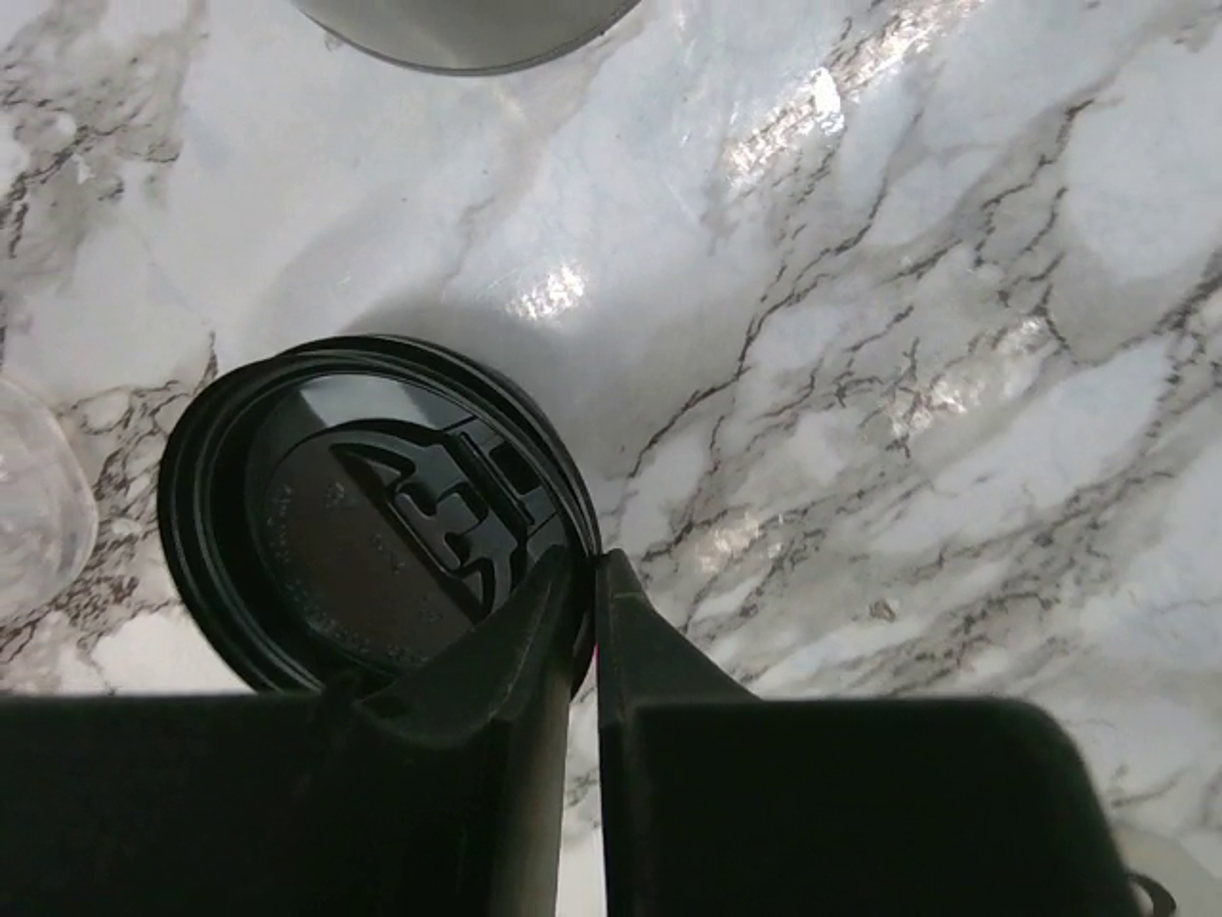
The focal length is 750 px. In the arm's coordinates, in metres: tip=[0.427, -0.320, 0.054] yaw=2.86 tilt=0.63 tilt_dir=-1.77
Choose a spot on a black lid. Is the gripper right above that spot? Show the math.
Black lid: at (363, 495)
Where the gripper would land: (597, 510)
Gap right in the picture ≈ -0.055 m
Gap up in the picture ≈ 0.005 m
Picture right, in the arm's axes = (cos(yaw), sin(yaw)) = (cos(2.86), sin(2.86)) = (-0.961, 0.278)
Picture up, in the arm's axes = (-sin(yaw), cos(yaw)) = (-0.278, -0.961)
Move = gap right × picture right + gap up × picture up = -0.055 × (-0.961, 0.278) + 0.005 × (-0.278, -0.961) = (0.051, -0.020) m
Goal = tip + move = (0.427, -0.320) + (0.051, -0.020) = (0.478, -0.340) m
Distance to move = √(0.051² + (-0.020)²) = 0.055 m
Lined up (within 0.02 m)? 0.055 ≥ 0.02, so no
